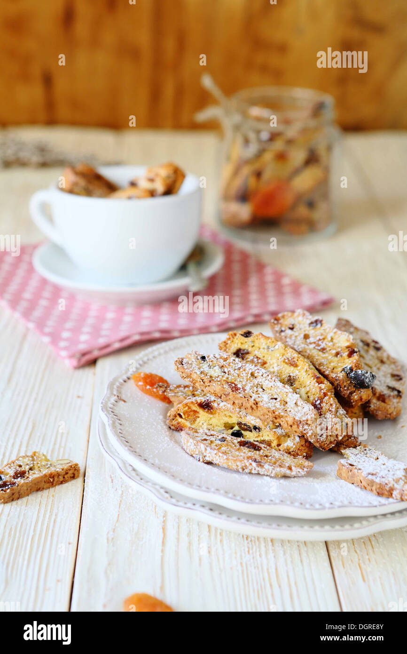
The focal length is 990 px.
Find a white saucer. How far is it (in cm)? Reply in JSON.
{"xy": [114, 293], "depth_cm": 75.1}
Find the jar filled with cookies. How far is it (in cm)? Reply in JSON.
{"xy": [278, 163], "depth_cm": 88.7}
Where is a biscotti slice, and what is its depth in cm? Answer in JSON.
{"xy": [249, 391], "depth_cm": 58.2}
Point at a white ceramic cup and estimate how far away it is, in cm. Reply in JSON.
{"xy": [122, 228], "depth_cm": 74.9}
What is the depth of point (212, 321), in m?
0.757
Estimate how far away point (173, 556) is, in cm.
54.5
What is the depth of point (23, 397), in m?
0.662
